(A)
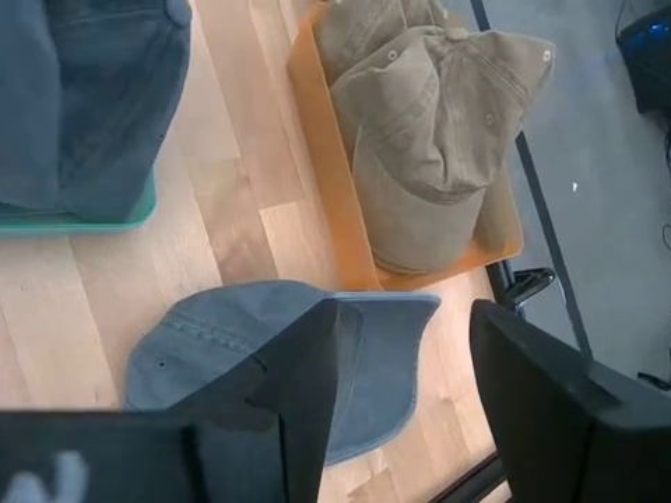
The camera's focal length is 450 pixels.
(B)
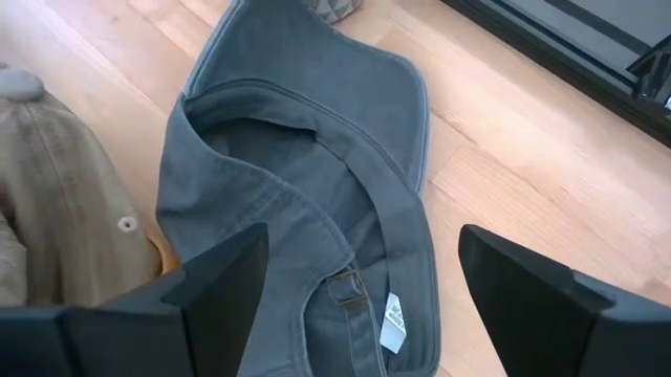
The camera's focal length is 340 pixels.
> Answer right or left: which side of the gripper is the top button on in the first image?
Right
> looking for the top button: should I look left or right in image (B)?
Left
